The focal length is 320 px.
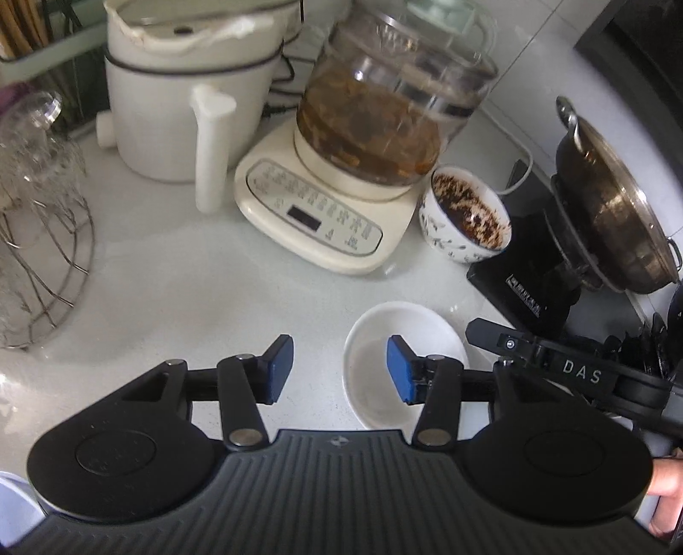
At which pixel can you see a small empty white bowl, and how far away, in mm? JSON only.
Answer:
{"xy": [430, 332], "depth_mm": 270}

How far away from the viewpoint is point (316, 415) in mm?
236

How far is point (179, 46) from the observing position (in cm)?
15.7

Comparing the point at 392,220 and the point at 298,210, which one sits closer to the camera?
the point at 298,210

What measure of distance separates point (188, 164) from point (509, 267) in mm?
412

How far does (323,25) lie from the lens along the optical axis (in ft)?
1.85

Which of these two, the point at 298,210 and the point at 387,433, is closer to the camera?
the point at 387,433

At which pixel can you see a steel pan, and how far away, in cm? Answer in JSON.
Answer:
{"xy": [611, 205], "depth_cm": 31.0}

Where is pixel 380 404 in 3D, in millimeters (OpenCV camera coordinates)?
(34, 118, 258)

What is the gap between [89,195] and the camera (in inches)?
9.46

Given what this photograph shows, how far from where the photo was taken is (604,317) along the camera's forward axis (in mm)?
502

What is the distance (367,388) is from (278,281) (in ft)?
0.40

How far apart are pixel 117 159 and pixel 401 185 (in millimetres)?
306

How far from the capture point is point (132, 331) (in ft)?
0.69

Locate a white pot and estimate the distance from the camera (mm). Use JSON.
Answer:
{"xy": [171, 107], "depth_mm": 200}

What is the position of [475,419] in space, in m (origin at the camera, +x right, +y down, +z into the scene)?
(0.136, 0.153, 0.278)

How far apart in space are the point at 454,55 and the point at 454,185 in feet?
0.70

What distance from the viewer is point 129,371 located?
7.70 inches

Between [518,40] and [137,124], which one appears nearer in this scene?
[137,124]

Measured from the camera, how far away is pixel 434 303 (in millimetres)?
335
